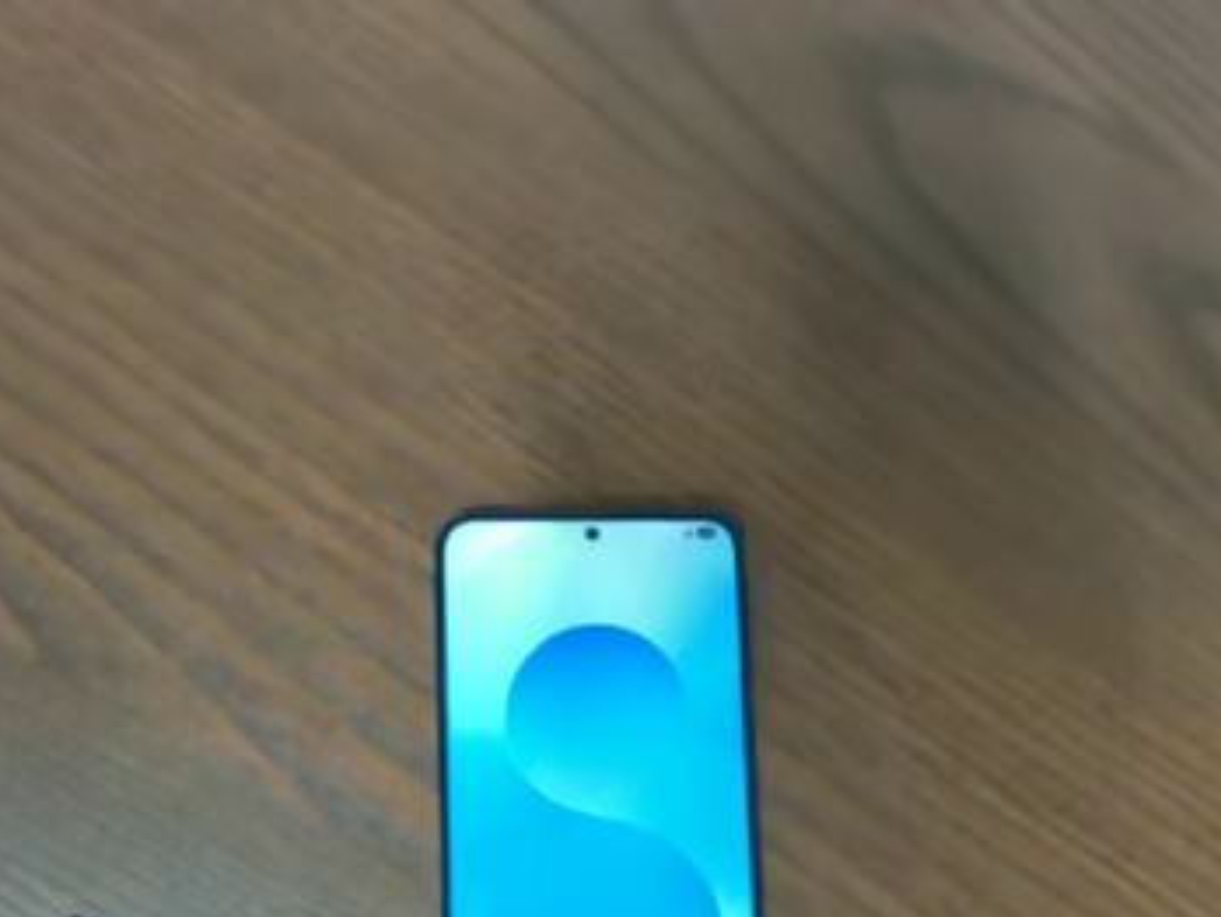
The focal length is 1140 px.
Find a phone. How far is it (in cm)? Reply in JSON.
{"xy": [600, 764], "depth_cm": 27.0}
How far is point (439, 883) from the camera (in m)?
0.267
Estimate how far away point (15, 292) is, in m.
0.263
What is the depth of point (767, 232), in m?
0.307
